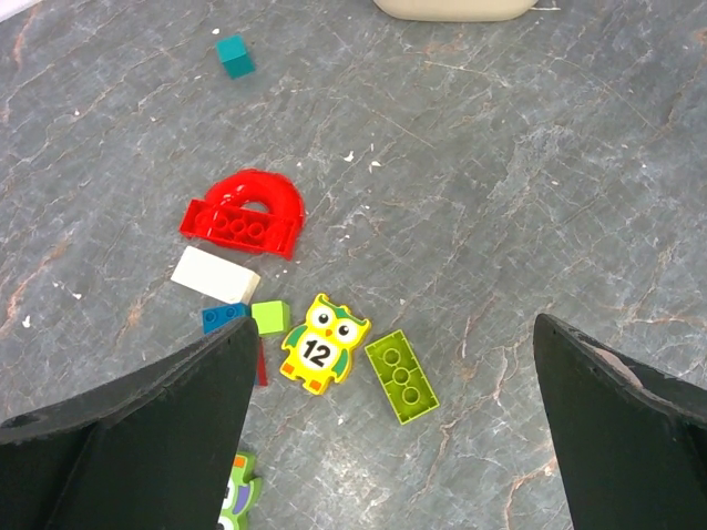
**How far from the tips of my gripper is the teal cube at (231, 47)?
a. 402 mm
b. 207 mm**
a

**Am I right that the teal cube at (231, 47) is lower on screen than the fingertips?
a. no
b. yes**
a

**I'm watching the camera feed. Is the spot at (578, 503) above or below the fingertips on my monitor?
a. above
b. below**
b

